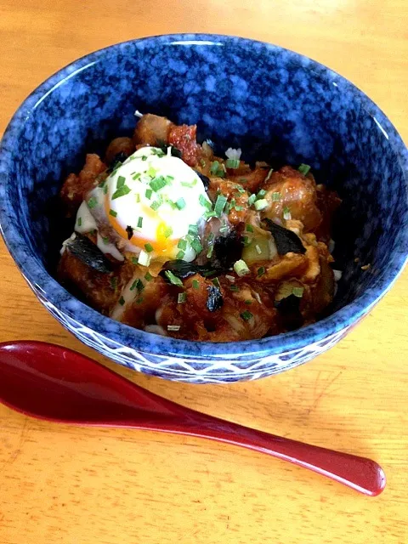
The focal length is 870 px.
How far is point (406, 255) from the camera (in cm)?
32.0
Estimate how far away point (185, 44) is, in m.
0.392
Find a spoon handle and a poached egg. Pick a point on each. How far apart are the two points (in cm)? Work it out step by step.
Spoon handle: at (288, 451), depth ≈ 34.4 cm
Poached egg: at (150, 206), depth ≈ 35.9 cm
Difference across the image ≈ 11.2 cm
Depth difference = 35.9 - 34.4 = 1.5 cm
Straight-line distance = √(difference across the image² + depth difference²) = √(11.2² + 1.5²) = 11.3 cm
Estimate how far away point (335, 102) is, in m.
0.385
